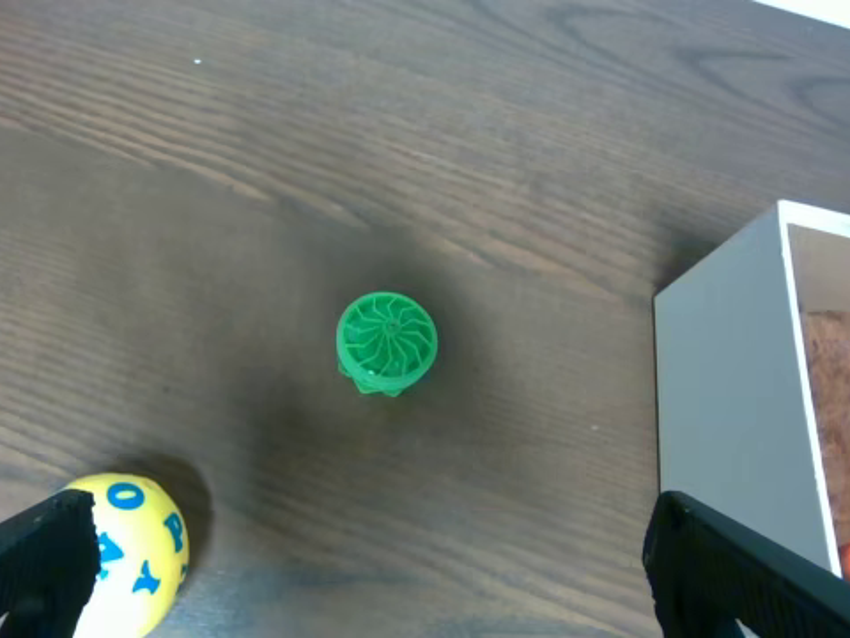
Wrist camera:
What is the two-direction offset between the gripper axis and the yellow ball? (Unit: cm)
Left: 8 centimeters / down: 9 centimeters.

How deep is the green round toy relative to the fingertips, in the gripper's pointing direction? (Unit: cm)
19 centimeters.

Checking: how far is the yellow ball from my camera right now? (Unit: cm)
21 centimeters.

Does reaching the green round toy mean moving the hand left or right?
Right.

